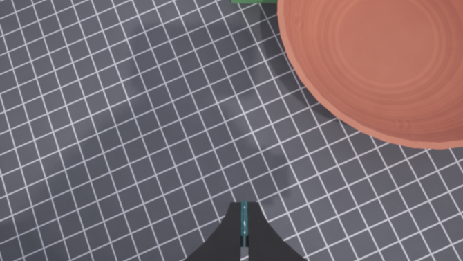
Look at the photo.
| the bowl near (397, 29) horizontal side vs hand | right |
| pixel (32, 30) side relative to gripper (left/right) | left |
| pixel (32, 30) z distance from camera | 191 mm |
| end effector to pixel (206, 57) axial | 53 mm |
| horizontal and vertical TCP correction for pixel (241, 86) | left 2 mm, up 58 mm |
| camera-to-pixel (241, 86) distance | 178 mm |
